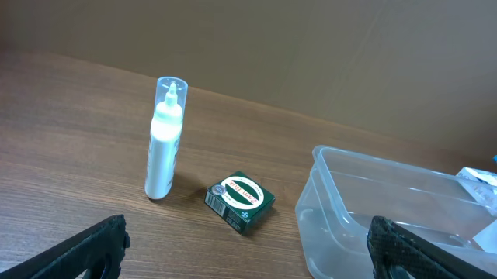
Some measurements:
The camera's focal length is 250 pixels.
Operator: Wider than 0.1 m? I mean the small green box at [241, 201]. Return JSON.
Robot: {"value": false}
